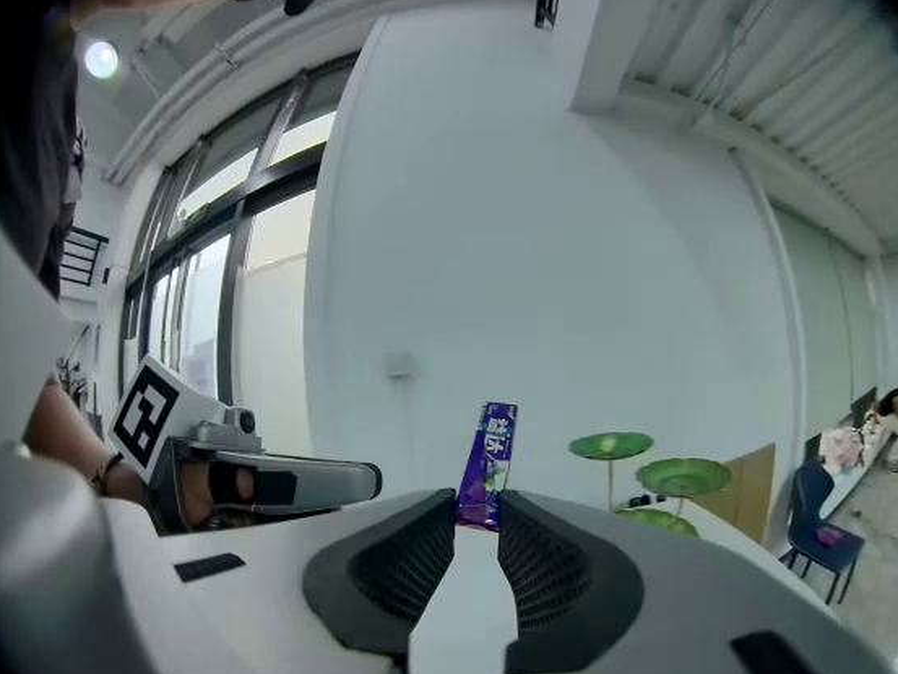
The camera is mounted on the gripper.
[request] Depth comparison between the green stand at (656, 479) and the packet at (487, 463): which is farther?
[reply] The green stand lies farther out.
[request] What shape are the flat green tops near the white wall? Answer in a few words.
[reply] Round, like lily pads
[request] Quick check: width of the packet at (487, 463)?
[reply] Best guess: 2.0 centimetres.
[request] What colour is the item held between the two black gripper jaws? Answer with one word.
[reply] Purple
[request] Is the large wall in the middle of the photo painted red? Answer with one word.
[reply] No
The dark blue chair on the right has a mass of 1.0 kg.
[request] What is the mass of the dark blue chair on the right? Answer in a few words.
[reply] 1.0 kg
